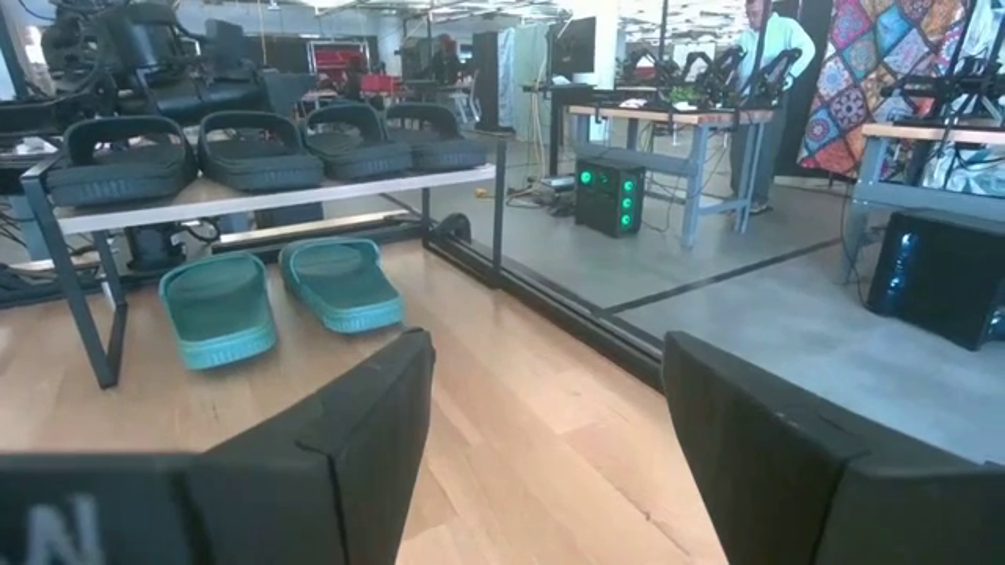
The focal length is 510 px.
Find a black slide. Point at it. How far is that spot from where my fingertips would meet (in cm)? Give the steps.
Where the fingertips would meet: pixel (551, 367), depth ~ 10.9 cm
Black slide: pixel (259, 162), depth ~ 46.9 cm
Forward = object depth - fingertip depth = 46.9 - 10.9 = 36.0 cm
Right of the fingertips ~ -23.3 cm
Down from the fingertips ~ -12.7 cm
Distance = sqrt(forward**2 + right**2 + down**2) = sqrt(36.0**2 + (-23.3)**2 + (-12.7)**2) = 44.7 cm
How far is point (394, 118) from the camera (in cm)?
63.3
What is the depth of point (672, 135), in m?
3.336
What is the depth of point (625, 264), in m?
2.998
